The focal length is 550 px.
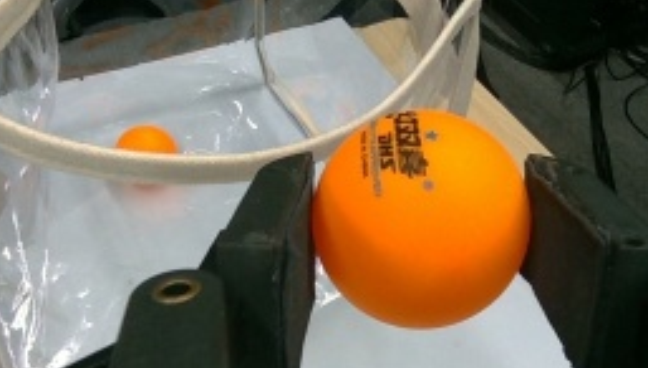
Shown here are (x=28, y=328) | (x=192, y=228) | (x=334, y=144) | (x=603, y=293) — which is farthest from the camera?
(x=192, y=228)

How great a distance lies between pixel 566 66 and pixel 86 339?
1570mm

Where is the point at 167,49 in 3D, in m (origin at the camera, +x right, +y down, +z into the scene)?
(-0.126, -0.110, 0.456)

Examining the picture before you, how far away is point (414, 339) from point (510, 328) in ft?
0.219

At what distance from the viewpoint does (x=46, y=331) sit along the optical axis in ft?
1.075

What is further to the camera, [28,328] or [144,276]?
[144,276]

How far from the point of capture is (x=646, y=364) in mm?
69

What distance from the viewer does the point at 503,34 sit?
5.346 ft

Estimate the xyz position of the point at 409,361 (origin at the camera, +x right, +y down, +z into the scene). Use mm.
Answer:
(54, 109, 337)

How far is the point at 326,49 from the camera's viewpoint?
0.513 metres

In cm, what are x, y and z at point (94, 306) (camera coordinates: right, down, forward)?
(-13.4, 7.2, 33.9)

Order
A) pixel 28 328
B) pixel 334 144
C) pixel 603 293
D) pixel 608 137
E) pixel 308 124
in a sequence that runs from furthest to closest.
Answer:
pixel 608 137, pixel 308 124, pixel 28 328, pixel 334 144, pixel 603 293

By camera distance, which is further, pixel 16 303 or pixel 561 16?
pixel 561 16

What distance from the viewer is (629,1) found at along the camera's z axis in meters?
1.616

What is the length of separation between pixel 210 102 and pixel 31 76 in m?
0.237

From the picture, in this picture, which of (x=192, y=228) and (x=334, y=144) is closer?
(x=334, y=144)

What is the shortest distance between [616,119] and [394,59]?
3.966 feet

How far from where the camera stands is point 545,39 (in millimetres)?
1572

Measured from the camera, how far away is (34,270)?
347 millimetres

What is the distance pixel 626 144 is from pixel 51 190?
1.450 meters

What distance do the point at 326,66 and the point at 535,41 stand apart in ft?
4.295

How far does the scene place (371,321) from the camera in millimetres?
351

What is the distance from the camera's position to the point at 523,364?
34.2cm
